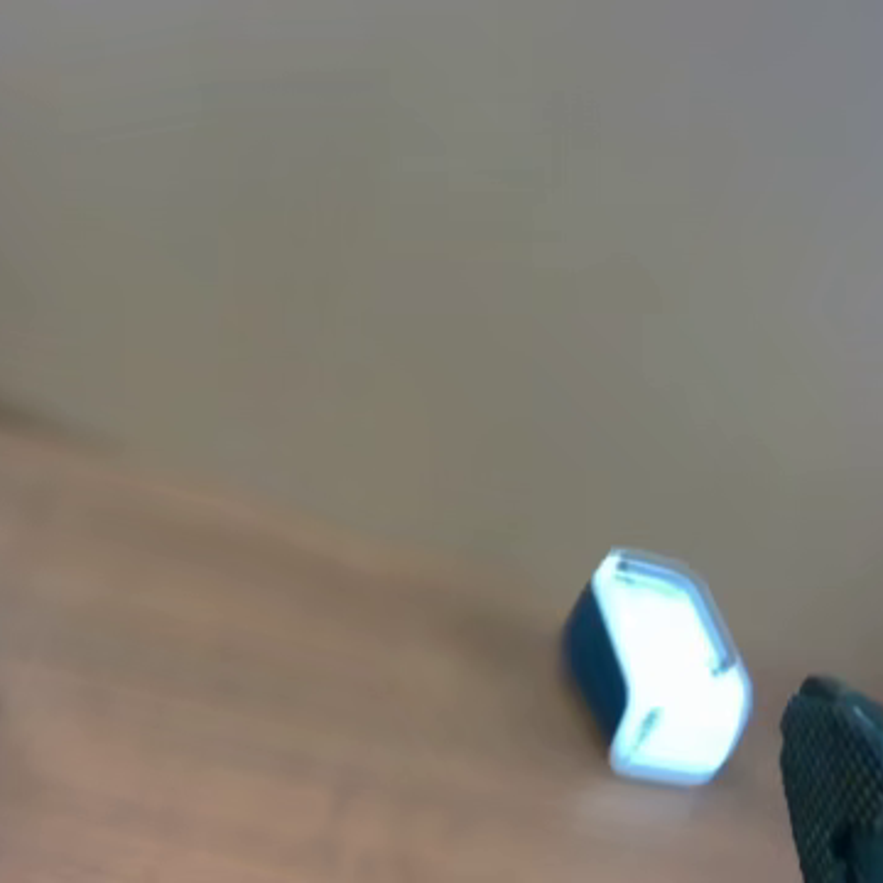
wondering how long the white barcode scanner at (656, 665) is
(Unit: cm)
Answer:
around 15.0 cm
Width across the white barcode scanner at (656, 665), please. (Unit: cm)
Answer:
10.6 cm or so.
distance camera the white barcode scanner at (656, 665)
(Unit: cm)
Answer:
Depth: 49.1 cm.
